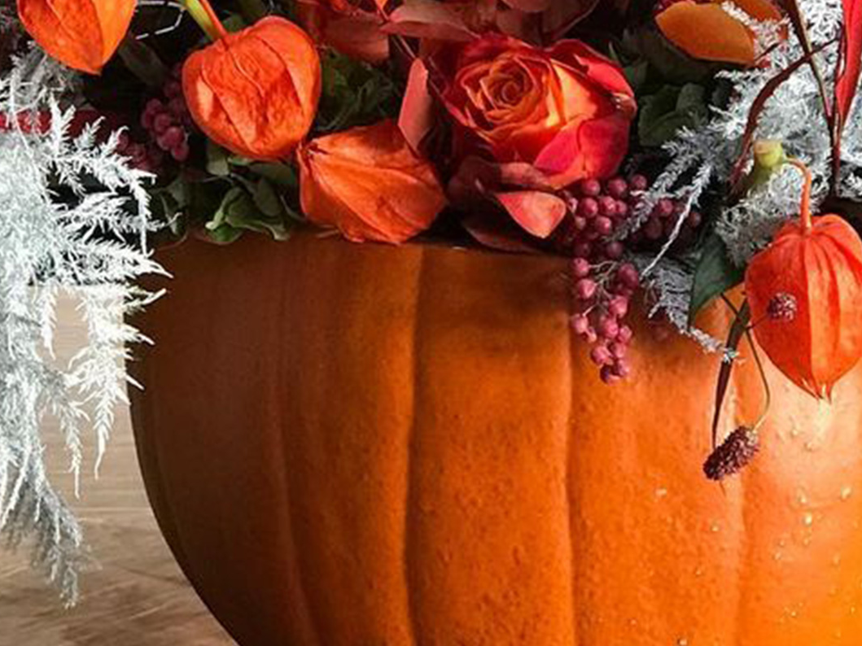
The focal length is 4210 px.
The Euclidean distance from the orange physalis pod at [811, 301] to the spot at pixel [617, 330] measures ten centimetres.
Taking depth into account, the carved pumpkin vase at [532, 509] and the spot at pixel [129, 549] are thirty-seven centimetres apart.
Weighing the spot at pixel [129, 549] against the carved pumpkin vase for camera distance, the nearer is the carved pumpkin vase.
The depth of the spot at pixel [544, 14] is one hundred twenty-nine centimetres.
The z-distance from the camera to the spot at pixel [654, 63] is one hundred thirty-two centimetres.
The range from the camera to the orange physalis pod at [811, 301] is one hundred twenty-one centimetres.
